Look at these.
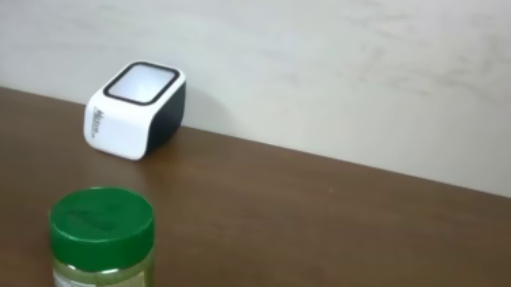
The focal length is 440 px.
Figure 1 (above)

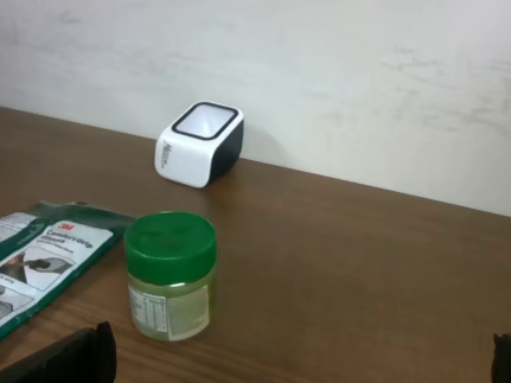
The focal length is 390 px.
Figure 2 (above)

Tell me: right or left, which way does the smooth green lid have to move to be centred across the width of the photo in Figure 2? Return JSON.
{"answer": "right"}
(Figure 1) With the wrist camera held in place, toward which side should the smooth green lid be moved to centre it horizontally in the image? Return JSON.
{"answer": "right"}
